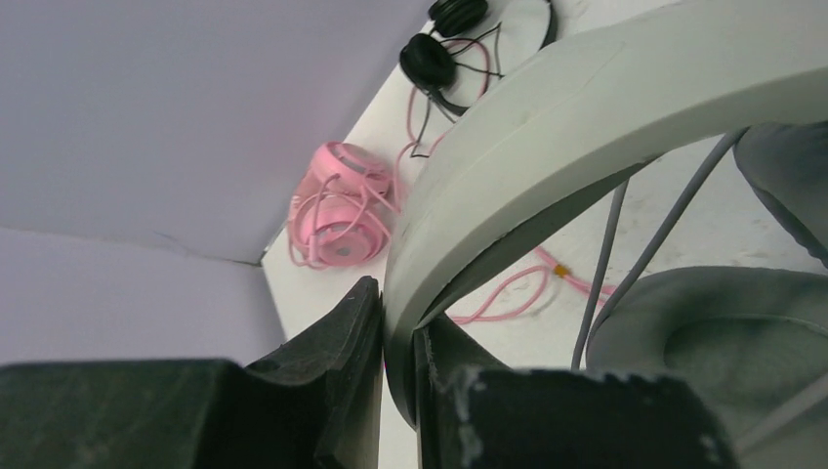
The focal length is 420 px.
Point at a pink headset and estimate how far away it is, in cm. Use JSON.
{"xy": [337, 230], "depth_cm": 50.0}
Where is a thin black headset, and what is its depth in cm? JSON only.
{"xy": [427, 61], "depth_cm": 49.0}
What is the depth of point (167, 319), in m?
0.597
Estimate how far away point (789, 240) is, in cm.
28.5
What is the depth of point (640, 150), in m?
0.067
